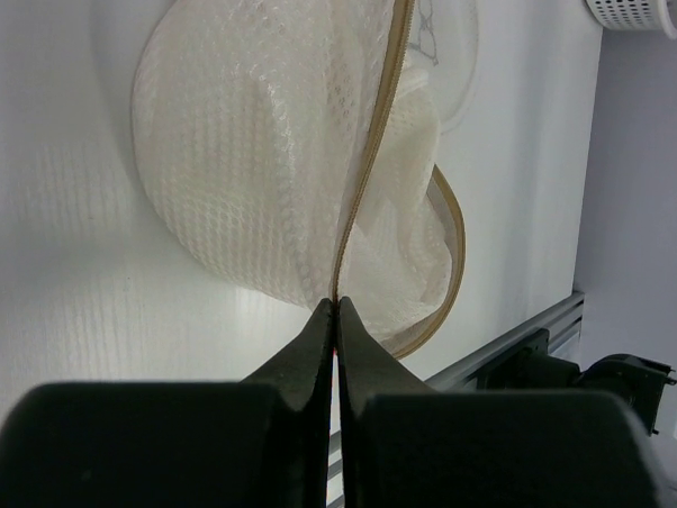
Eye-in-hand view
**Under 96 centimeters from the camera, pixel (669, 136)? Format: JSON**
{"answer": true}

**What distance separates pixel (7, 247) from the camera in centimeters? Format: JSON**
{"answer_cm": 15.0}

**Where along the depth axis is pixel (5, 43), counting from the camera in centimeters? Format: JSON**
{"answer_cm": 14.2}

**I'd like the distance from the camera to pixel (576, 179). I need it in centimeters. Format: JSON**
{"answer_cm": 63.0}

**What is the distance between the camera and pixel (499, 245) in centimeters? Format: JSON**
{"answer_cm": 46.2}

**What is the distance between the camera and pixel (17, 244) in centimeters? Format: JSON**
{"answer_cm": 15.2}

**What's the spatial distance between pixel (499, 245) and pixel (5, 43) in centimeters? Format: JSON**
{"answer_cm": 42.8}

